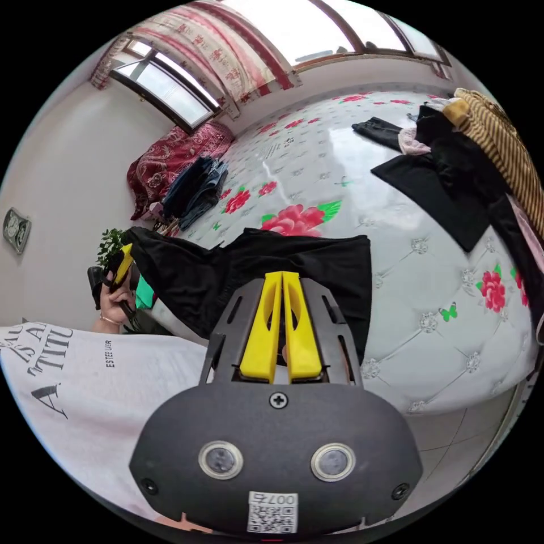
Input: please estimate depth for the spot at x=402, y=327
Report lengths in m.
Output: ~0.195 metres.
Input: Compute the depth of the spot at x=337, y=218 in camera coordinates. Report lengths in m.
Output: ~0.339 metres.
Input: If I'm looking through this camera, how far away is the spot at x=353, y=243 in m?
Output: ~0.287 metres.
